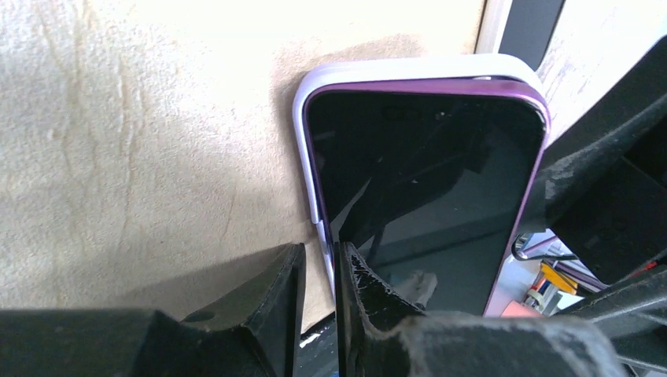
How wide is the phone where the fingers would close on it? Use inches.
Answer: roughly 3.1 inches
